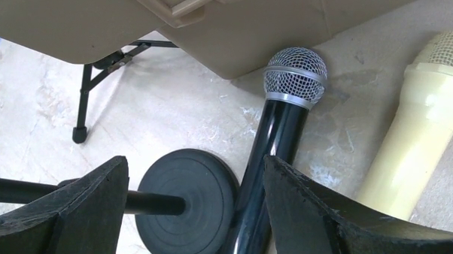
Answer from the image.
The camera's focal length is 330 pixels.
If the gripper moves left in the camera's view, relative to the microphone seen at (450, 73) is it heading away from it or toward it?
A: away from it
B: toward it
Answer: A
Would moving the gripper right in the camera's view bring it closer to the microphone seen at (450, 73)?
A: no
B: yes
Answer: B
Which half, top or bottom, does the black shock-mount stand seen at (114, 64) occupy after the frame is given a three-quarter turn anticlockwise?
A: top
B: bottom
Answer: A
